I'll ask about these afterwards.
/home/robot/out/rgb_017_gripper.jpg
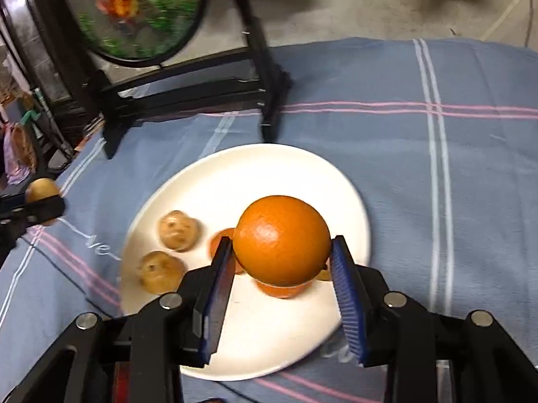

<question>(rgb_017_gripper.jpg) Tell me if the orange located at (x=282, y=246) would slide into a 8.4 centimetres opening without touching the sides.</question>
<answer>Yep</answer>
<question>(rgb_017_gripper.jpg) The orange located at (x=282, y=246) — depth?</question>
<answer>10.3 centimetres</answer>
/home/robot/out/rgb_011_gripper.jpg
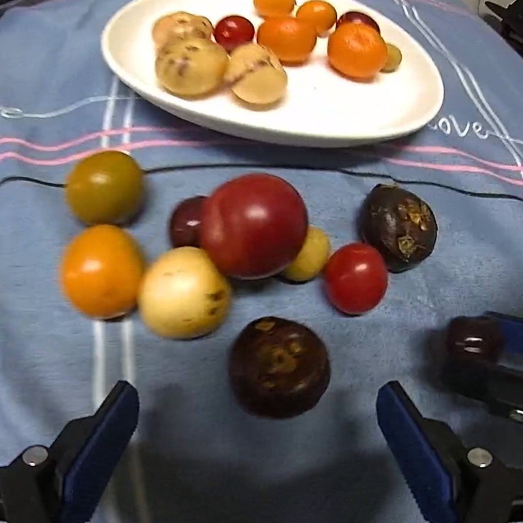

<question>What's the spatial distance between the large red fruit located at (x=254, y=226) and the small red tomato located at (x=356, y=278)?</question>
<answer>5.3 centimetres</answer>
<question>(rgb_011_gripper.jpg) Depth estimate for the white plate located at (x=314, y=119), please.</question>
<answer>20.5 centimetres</answer>
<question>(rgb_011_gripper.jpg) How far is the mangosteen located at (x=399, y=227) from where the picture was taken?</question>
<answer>16.0 centimetres</answer>
